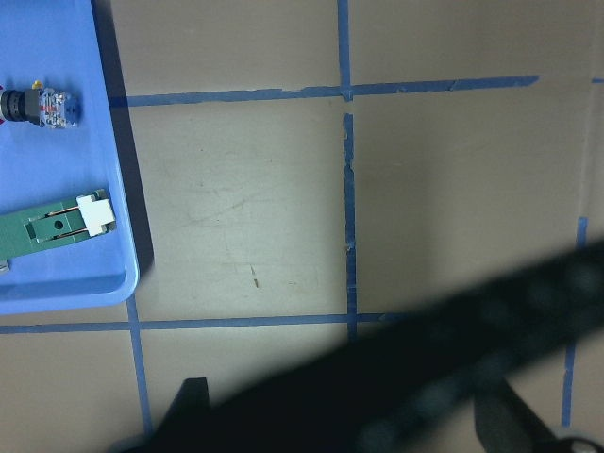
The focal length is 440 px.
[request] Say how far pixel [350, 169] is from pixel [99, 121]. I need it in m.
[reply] 0.248m.
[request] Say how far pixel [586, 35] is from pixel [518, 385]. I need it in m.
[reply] 0.373m.
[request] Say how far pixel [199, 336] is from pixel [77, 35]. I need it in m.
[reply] 0.331m.
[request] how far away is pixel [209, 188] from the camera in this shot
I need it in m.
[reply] 0.451m.
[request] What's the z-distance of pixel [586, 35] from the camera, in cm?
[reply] 41.3cm.
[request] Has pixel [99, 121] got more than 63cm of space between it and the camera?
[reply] No.
